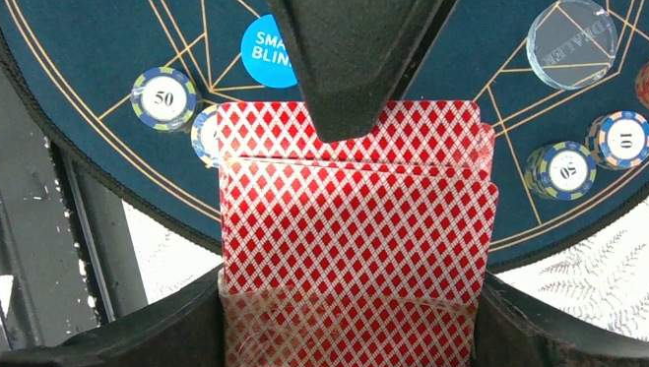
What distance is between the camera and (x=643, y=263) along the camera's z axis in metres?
0.31

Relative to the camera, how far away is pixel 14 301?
304mm

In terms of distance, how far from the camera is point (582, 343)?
0.07 m

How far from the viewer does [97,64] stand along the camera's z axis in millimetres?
295

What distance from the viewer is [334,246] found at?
4.03 inches

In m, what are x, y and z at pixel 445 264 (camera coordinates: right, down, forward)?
(0.030, 0.020, 0.102)

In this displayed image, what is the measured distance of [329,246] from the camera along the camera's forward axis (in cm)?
10.2

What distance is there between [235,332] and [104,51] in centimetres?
25.8

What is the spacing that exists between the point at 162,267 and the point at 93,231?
2.23 inches

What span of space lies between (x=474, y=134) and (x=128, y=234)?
27.7 centimetres

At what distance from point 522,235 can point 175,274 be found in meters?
0.25

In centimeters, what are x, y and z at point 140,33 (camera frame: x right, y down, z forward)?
(-12.3, -10.0, 29.8)

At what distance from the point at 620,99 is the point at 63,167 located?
0.41 metres

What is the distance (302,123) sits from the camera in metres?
0.10

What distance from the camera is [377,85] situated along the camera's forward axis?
0.292 feet

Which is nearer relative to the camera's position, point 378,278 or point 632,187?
point 378,278

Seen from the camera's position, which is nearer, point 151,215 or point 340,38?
point 340,38

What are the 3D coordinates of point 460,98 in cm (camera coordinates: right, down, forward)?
(9.7, -6.0, 30.3)

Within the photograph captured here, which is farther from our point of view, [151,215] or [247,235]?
[151,215]

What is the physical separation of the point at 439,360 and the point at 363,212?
4.3 centimetres

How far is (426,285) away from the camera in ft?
0.34
